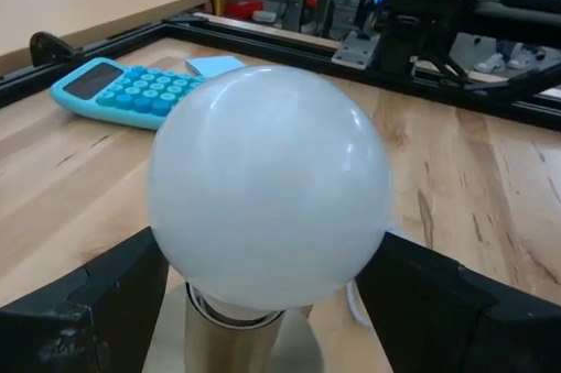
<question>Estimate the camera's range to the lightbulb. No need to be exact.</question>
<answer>I'd say 7 cm.</answer>
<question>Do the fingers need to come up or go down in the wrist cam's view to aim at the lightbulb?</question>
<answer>In the picture, up.</answer>
